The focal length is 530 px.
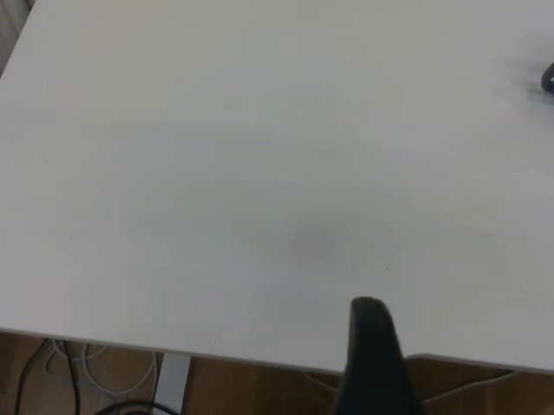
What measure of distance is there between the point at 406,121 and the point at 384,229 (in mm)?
127

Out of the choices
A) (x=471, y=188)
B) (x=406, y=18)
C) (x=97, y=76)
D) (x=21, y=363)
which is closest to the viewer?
(x=471, y=188)

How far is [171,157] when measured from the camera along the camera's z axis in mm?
523

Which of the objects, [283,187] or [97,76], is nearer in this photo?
[283,187]

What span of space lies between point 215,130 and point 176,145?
0.043 meters

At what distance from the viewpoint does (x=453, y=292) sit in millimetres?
473

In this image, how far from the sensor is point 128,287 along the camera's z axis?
465 mm

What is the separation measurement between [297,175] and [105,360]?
1.032m

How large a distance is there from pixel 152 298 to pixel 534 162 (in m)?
0.392

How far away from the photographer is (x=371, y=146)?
21.13 inches

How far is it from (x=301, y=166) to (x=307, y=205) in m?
0.043

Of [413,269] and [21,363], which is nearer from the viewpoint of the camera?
[413,269]

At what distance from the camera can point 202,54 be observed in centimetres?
57.9

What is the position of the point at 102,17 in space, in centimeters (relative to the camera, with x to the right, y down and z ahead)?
(-20.1, -21.9, 59.7)

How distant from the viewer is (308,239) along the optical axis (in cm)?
49.0

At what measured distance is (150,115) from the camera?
54.3 cm

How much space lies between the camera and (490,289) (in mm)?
476

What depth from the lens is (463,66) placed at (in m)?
0.586

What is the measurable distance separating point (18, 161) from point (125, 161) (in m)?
0.101

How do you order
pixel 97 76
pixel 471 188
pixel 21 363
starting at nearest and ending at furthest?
1. pixel 471 188
2. pixel 97 76
3. pixel 21 363

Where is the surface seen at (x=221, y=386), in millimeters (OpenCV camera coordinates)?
(-144, 402, 1241)

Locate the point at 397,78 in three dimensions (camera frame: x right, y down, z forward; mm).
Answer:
(124, -147, 575)

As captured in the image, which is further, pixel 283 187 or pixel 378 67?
pixel 378 67
